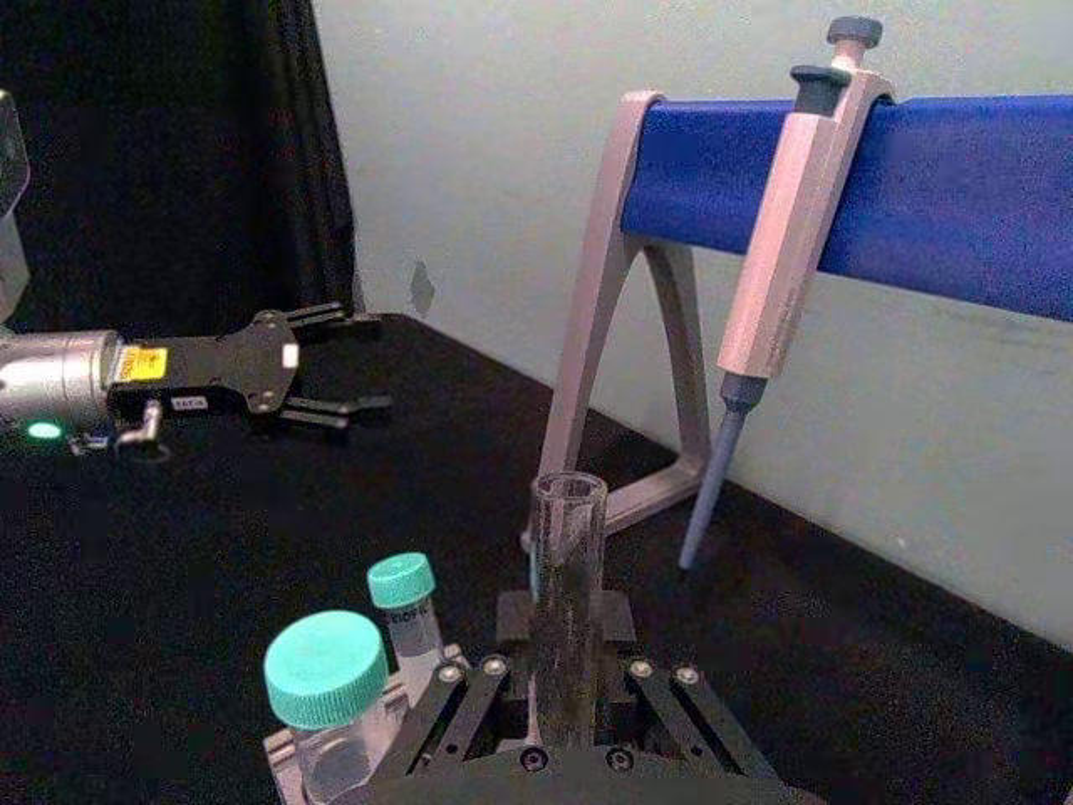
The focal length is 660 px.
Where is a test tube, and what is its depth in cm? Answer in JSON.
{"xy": [564, 711], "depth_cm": 14.2}
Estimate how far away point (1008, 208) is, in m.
0.22
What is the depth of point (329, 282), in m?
0.98
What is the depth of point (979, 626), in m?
0.36
